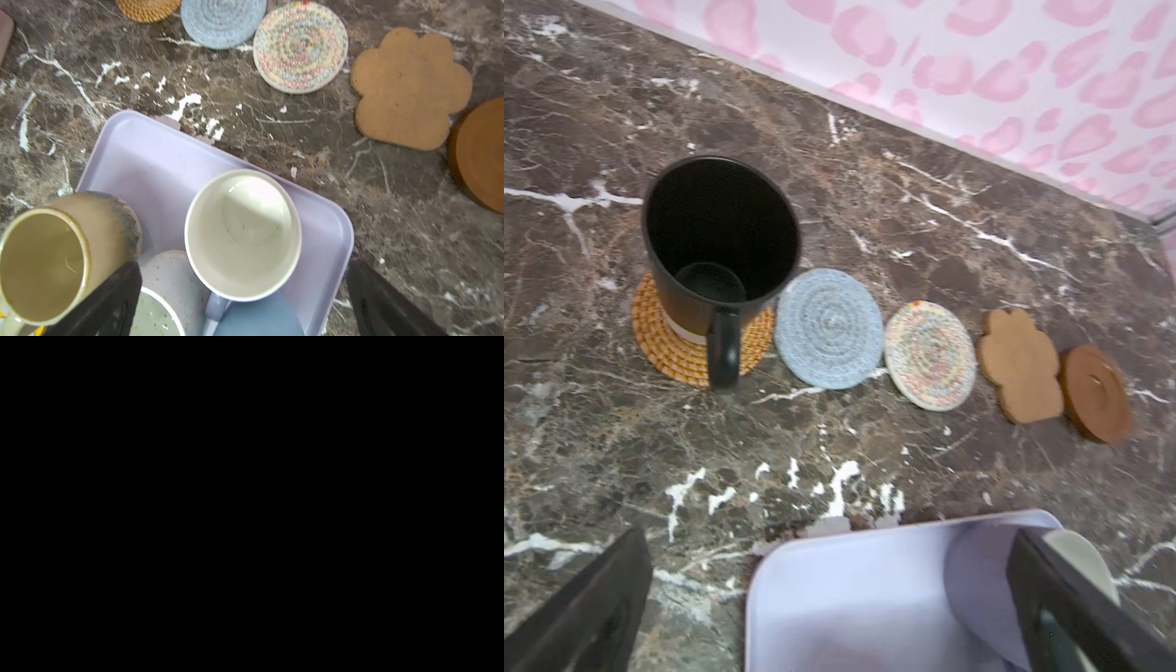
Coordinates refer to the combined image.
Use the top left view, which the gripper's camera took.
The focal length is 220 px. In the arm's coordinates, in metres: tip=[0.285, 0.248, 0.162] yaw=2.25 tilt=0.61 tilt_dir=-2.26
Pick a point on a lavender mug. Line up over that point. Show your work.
Lavender mug: pixel (242, 233)
Where the gripper would land: (258, 215)
Error right in the picture ≈ -0.018 m
Error up in the picture ≈ -0.019 m
Picture right, in the arm's axes = (cos(yaw), sin(yaw)) = (cos(2.25), sin(2.25)) = (-0.628, 0.778)
Picture up, in the arm's axes = (-sin(yaw), cos(yaw)) = (-0.778, -0.628)
Move = error right × picture right + error up × picture up = -0.018 × (-0.628, 0.778) + (-0.019) × (-0.778, -0.628) = (0.026, -0.002) m
Goal = tip + move = (0.285, 0.248) + (0.026, -0.002) = (0.311, 0.246) m
Length of the move = √(0.026² + (-0.002)²) = 0.026 m
Lined up before moving (within 0.02 m)? 0.026 ≥ 0.02, so no
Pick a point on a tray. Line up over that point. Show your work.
Tray: pixel (141, 155)
Where the gripper would land: (258, 215)
Error right in the picture ≈ -0.143 m
Error up in the picture ≈ 0.063 m
Picture right, in the arm's axes = (cos(yaw), sin(yaw)) = (cos(2.25), sin(2.25)) = (-0.628, 0.778)
Picture up, in the arm's axes = (-sin(yaw), cos(yaw)) = (-0.778, -0.628)
Move = error right × picture right + error up × picture up = -0.143 × (-0.628, 0.778) + 0.063 × (-0.778, -0.628) = (0.041, -0.151) m
Goal = tip + move = (0.285, 0.248) + (0.041, -0.151) = (0.326, 0.097) m
Length of the move = √(0.041² + (-0.151)²) = 0.156 m
Lined up before moving (within 0.02 m)? 0.156 ≥ 0.02, so no
